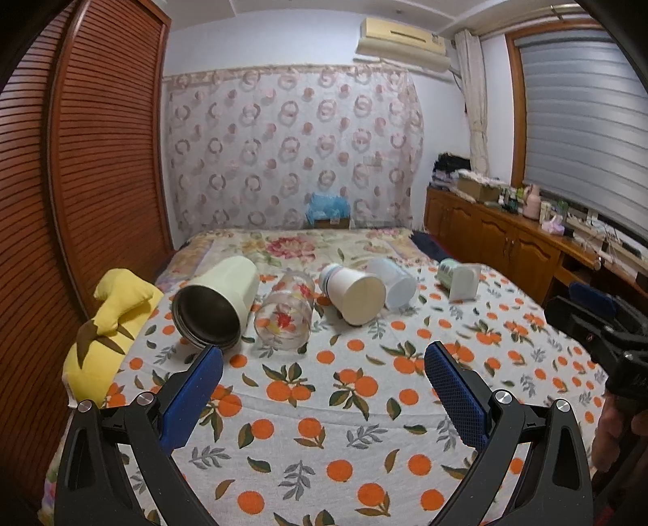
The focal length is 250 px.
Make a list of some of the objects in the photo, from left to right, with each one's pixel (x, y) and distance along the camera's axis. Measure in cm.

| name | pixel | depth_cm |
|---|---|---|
| white paper cup | [214, 308] | 30.5 |
| patterned curtain | [249, 148] | 184.6 |
| clear floral glass cup | [282, 321] | 30.0 |
| blue plastic bag | [321, 206] | 211.1 |
| cardboard box | [343, 223] | 205.9 |
| white paper cup | [359, 296] | 31.1 |
| white paper cup | [401, 287] | 34.1 |
| cardboard box | [482, 193] | 150.1 |
| brown wooden cabinet | [496, 236] | 136.2 |
| brown wooden cabinet | [533, 262] | 106.1 |

